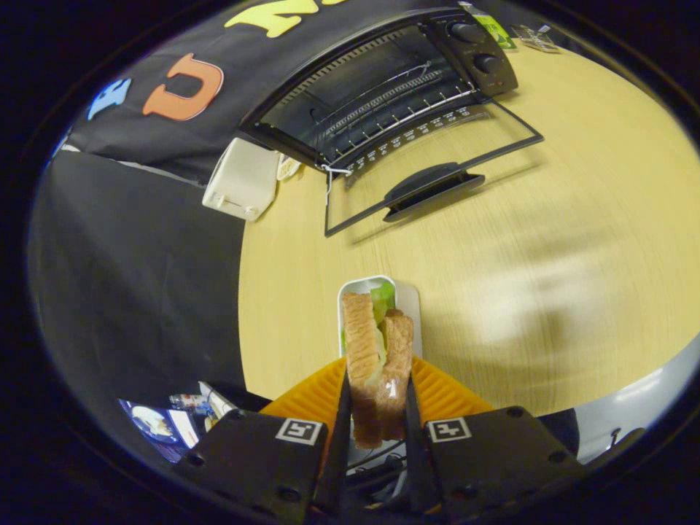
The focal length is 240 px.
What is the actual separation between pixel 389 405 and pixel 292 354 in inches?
10.00

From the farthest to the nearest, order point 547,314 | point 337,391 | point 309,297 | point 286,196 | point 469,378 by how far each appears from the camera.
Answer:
point 286,196 → point 309,297 → point 469,378 → point 547,314 → point 337,391

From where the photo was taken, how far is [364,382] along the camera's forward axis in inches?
3.99

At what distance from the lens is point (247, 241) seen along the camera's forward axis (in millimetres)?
572

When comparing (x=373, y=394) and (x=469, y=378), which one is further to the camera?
(x=469, y=378)

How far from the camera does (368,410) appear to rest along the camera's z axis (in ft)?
0.303

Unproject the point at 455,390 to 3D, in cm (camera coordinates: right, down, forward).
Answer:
(4.8, 7.0, 8.7)

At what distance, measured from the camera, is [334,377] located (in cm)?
11.0

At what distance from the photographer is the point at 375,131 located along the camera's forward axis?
277mm

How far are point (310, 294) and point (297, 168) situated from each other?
0.318m

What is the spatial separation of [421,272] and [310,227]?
0.224 m

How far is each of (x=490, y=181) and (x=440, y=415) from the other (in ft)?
0.781

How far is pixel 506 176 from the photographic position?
0.184m

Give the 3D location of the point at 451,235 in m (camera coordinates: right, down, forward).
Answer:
(0.099, -0.030, 0.213)

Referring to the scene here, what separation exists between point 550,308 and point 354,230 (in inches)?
9.87

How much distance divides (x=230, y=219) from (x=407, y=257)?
752 millimetres

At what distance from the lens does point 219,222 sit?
737mm

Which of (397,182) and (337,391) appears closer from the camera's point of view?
(337,391)

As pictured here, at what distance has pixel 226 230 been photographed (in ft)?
2.435

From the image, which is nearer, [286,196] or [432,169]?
[432,169]

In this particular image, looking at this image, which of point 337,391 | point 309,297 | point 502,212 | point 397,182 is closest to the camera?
point 337,391

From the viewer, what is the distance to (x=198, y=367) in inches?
18.97

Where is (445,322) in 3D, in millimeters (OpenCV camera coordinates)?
(81, 60, 184)
